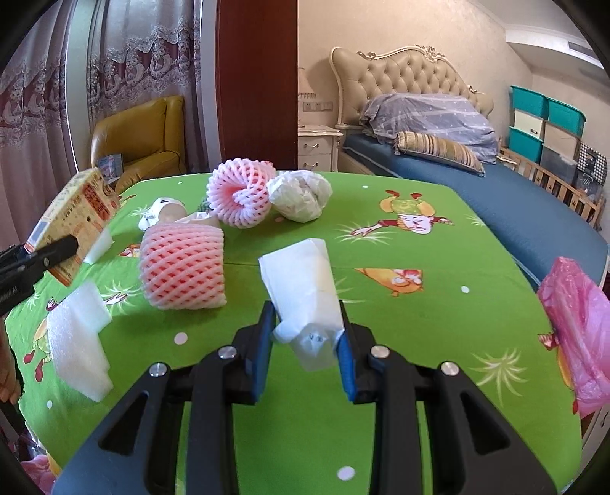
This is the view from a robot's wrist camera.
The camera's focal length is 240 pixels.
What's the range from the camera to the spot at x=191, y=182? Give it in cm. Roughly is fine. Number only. 46
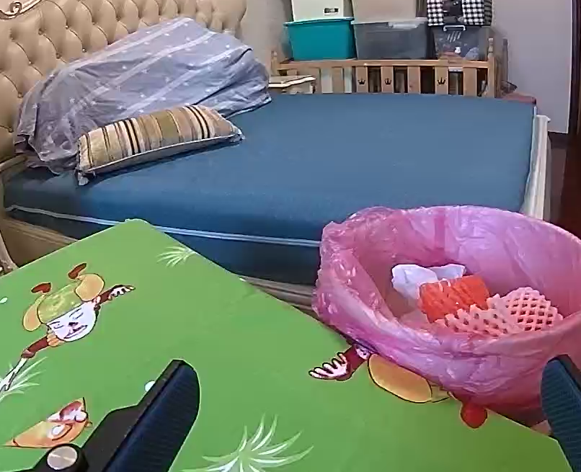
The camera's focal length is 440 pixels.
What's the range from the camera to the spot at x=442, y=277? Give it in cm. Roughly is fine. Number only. 44
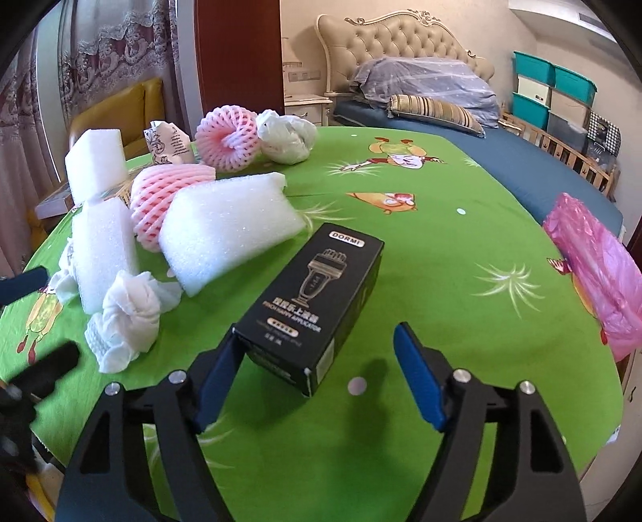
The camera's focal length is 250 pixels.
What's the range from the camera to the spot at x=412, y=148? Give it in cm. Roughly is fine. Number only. 36
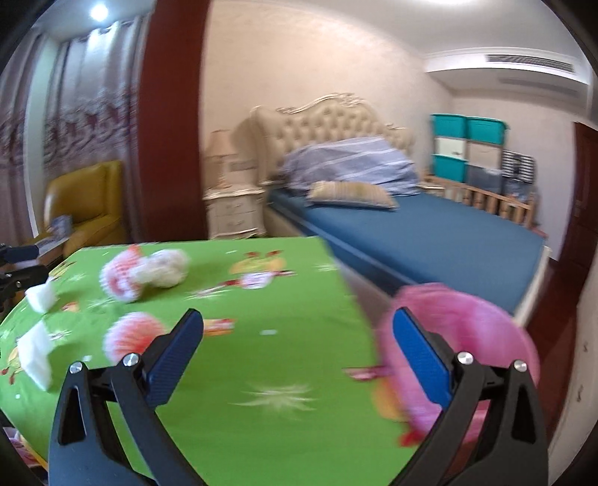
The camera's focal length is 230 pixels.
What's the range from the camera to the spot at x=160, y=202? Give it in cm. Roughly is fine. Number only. 78
